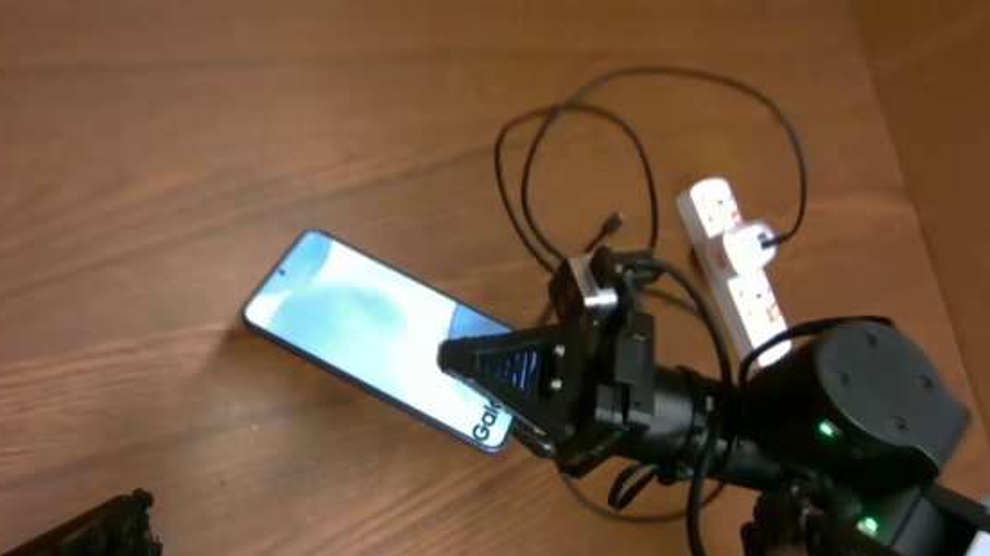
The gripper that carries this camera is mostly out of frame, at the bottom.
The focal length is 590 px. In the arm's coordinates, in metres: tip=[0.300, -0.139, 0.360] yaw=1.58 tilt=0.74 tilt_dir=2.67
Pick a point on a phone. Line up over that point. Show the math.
Phone: at (350, 312)
Going straight down, the gripper lands at: (243, 454)
Offset right in the picture ≈ 0.041 m
Offset up in the picture ≈ 0.082 m
Picture right, in the arm's axes = (cos(yaw), sin(yaw)) = (cos(1.58), sin(1.58)) = (-0.009, 1.000)
Picture up, in the arm's axes = (-sin(yaw), cos(yaw)) = (-1.000, -0.009)
Move = offset right × picture right + offset up × picture up = 0.041 × (-0.009, 1.000) + 0.082 × (-1.000, -0.009) = (-0.082, 0.040) m
Goal = tip + move = (0.300, -0.139) + (-0.082, 0.040) = (0.218, -0.099) m
Distance to move = √((-0.082)² + 0.040²) = 0.091 m
Lined up to begin with (within 0.02 m)? 0.091 ≥ 0.02, so no
